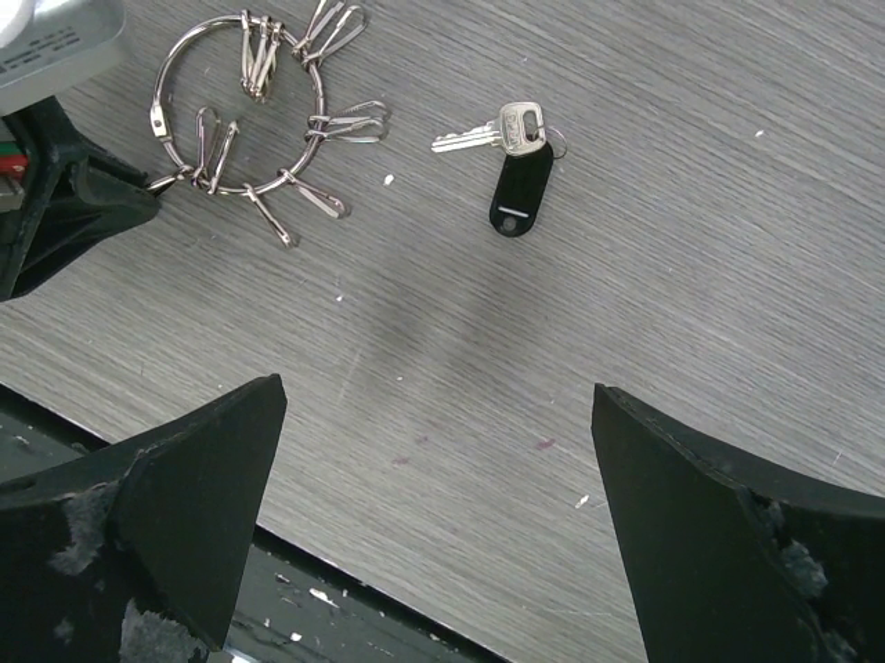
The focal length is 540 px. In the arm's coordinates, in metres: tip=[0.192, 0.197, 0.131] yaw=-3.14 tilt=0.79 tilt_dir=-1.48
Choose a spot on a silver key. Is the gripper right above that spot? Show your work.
Silver key: pixel (508, 131)
Spot straight below the gripper: (460, 347)
Offset right in the picture: about 0.021 m
Offset up in the picture: about 0.103 m
Picture right, in the arm's axes = (cos(yaw), sin(yaw)) = (cos(-3.14), sin(-3.14)) = (-1.000, -0.002)
Picture up, in the arm's axes = (-sin(yaw), cos(yaw)) = (0.002, -1.000)
Move = offset right * picture right + offset up * picture up = 0.021 * (-1.000, -0.002) + 0.103 * (0.002, -1.000) = (-0.021, -0.103) m
Target = tip + move = (0.192, 0.197) + (-0.021, -0.103) = (0.171, 0.094) m
Length of the move = sqrt((-0.021)^2 + (-0.103)^2) = 0.105 m
Lined up (within 0.02 m)? 0.105 >= 0.02, so no
